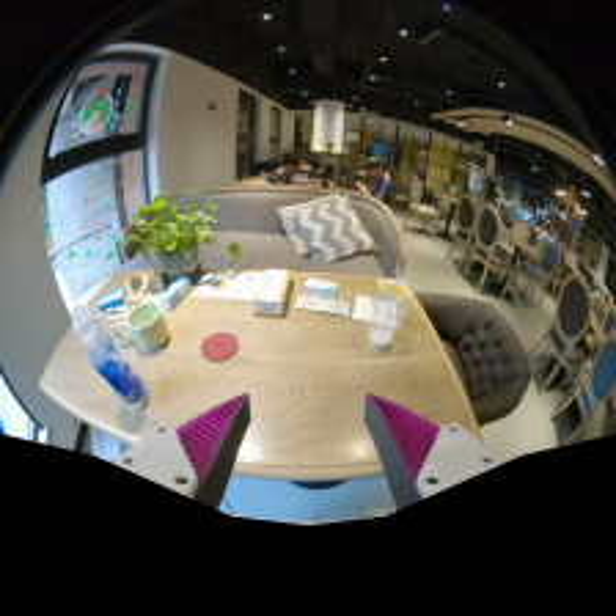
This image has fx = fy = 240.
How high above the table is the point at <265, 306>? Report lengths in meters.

0.029

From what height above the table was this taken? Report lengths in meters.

0.406

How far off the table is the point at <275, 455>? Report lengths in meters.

0.000

